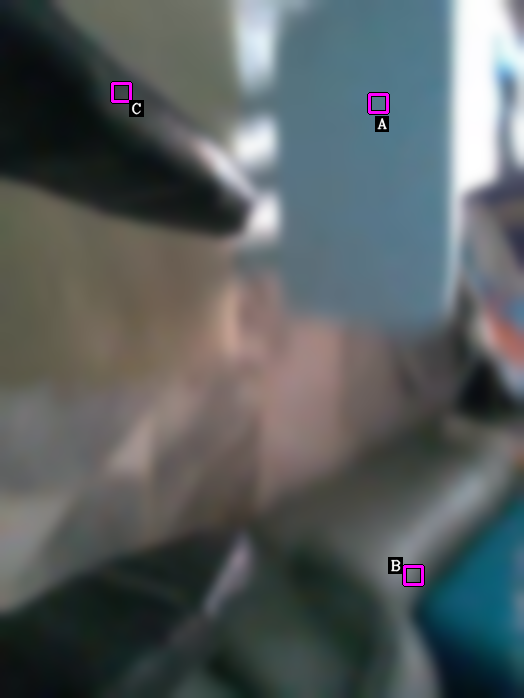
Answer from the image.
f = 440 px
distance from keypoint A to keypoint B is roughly 75.9 cm
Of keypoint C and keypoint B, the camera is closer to keypoint C.
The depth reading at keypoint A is 43.6 cm.
